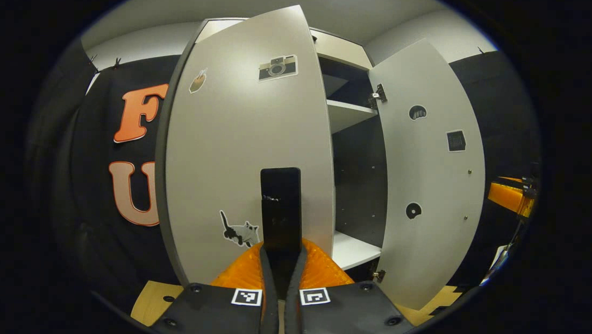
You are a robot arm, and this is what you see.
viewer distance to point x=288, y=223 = 11 centimetres
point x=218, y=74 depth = 14 centimetres
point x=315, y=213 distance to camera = 13 centimetres
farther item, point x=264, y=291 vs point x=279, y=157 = Point x=279, y=157
